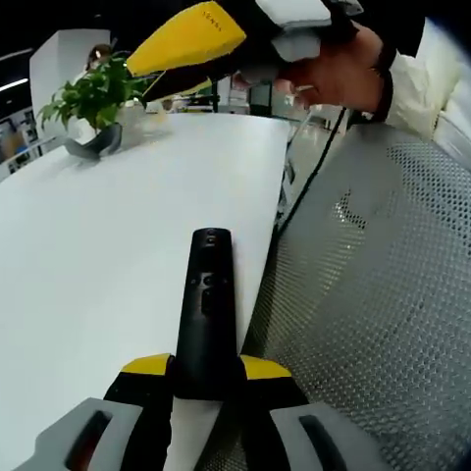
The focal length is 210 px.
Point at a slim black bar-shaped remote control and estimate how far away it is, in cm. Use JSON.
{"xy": [204, 365], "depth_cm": 10.0}
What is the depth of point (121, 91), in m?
0.41
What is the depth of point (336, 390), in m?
0.08
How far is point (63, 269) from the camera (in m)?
0.18
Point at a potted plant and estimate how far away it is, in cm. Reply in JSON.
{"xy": [95, 98], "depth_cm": 39.1}
